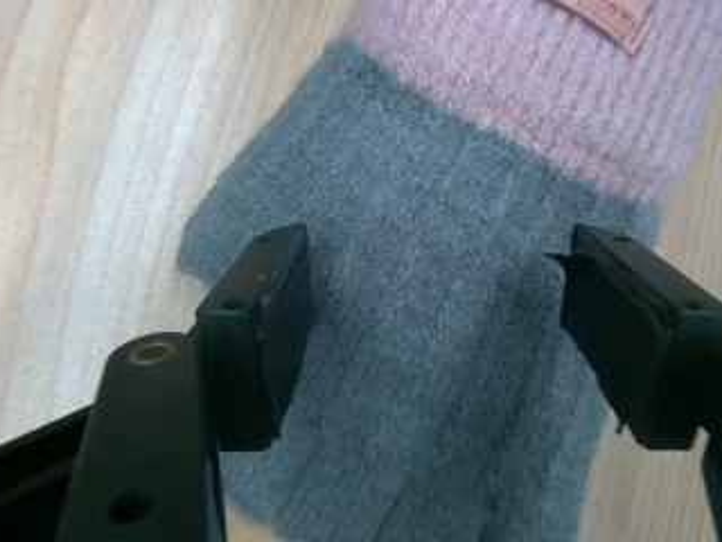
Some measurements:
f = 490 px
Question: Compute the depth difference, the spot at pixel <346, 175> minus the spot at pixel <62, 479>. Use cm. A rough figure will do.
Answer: 4

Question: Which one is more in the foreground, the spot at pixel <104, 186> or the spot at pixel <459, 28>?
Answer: spot at pixel <459, 28>

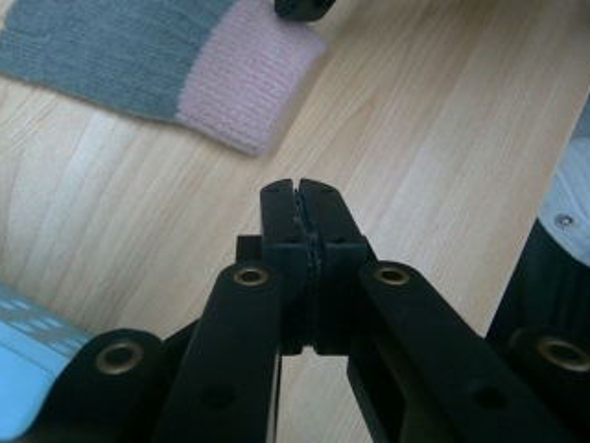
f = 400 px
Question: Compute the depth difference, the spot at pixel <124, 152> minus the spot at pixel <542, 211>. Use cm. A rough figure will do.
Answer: -7

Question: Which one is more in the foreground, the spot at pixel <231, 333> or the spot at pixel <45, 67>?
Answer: spot at pixel <231, 333>

